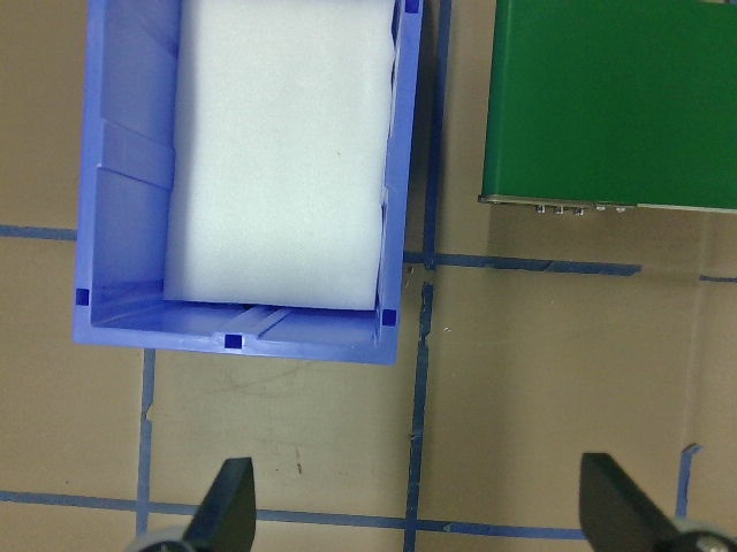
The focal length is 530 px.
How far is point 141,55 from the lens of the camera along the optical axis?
36.8 centimetres

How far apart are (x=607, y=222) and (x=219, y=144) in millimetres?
329

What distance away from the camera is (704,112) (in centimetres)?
38.2

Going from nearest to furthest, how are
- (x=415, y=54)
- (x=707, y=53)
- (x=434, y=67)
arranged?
(x=415, y=54)
(x=707, y=53)
(x=434, y=67)

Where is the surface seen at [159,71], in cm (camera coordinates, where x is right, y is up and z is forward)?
(-15.8, 15.2, 39.4)

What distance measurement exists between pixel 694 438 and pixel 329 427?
0.32 metres

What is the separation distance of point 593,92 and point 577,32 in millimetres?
44

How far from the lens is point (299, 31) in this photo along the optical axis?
42.0 cm

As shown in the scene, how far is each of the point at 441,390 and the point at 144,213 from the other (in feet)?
0.92

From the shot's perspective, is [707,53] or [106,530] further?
[106,530]

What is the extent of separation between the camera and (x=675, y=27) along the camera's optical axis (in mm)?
379

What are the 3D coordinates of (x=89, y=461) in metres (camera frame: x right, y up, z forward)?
(-0.254, -0.166, 0.475)

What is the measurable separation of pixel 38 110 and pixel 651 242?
538 mm

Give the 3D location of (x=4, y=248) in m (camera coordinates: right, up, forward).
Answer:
(-0.323, 0.024, 0.465)

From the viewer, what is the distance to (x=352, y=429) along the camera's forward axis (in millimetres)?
469

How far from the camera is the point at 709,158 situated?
1.259 feet

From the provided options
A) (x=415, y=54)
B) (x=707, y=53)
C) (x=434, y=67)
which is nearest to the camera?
(x=415, y=54)

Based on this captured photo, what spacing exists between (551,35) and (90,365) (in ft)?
1.51

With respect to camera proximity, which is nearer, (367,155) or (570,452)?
(367,155)

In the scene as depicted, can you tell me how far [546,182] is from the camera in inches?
15.19

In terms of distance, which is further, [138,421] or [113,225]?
[138,421]

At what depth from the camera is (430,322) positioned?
46.2 centimetres

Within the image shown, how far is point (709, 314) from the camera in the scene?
1.501ft
